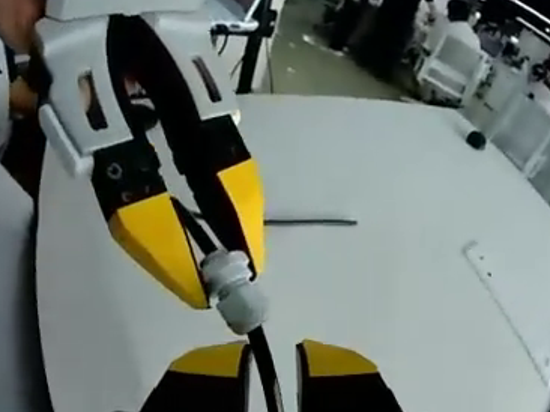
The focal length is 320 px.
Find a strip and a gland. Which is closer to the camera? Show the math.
Strip: pixel (507, 289), depth ≈ 39.2 cm
Gland: pixel (232, 280), depth ≈ 11.1 cm
Comparison: 11.1 < 39.2
Closer: gland
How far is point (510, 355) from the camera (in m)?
0.301
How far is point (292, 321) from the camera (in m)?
0.296
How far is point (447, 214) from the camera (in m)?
0.491
